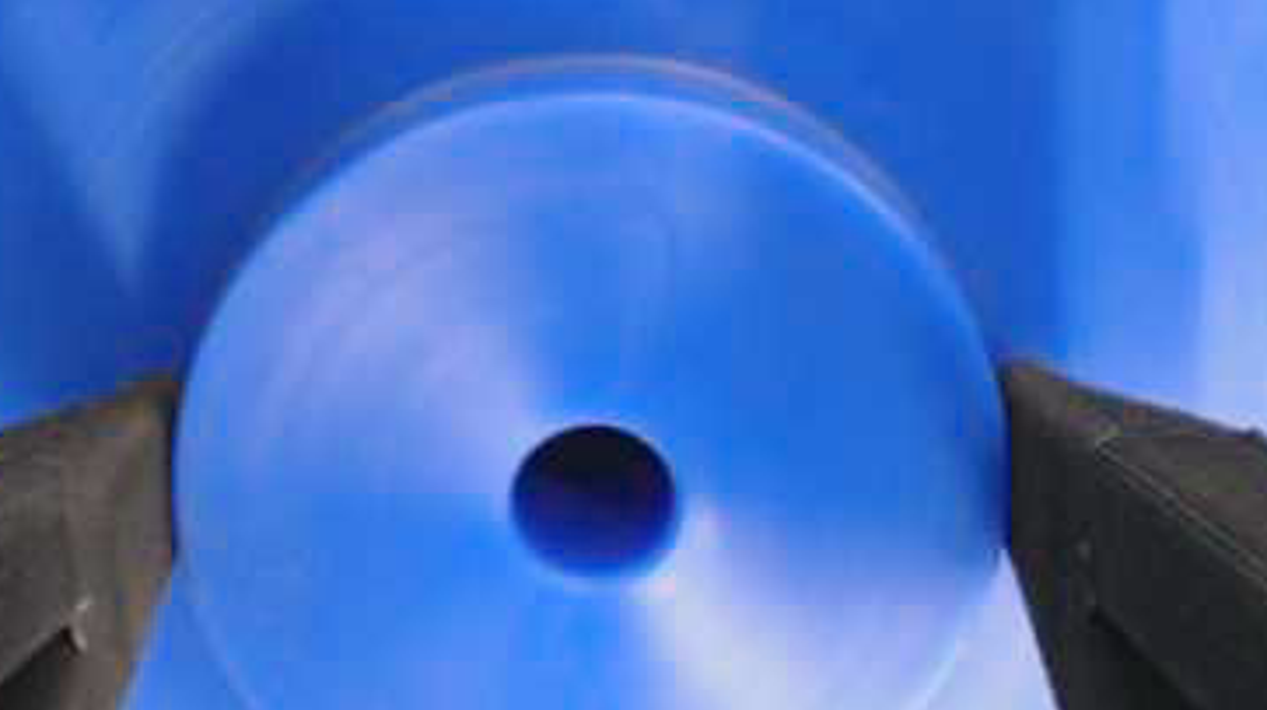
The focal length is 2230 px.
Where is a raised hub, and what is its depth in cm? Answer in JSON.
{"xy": [593, 449], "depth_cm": 16.8}
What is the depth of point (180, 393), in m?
0.160
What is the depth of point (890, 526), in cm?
16.0
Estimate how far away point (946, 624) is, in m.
0.162
